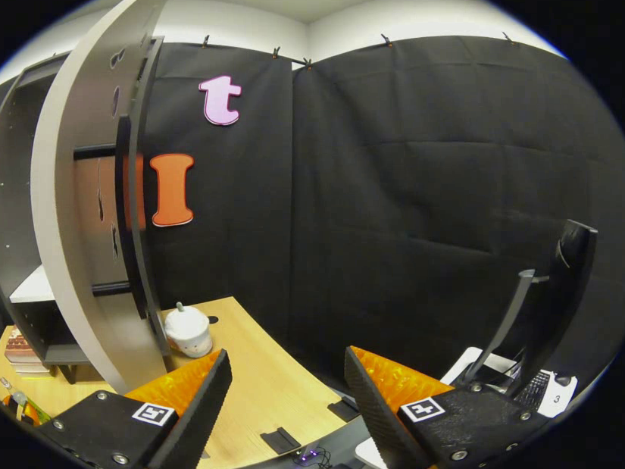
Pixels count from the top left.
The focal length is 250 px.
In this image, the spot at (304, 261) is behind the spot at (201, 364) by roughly 109.2 cm.
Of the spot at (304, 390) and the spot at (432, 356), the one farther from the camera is the spot at (432, 356).
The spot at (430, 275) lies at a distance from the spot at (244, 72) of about 131.0 cm.
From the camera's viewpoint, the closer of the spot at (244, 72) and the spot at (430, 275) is the spot at (430, 275).
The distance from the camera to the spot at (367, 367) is 11.2 cm.
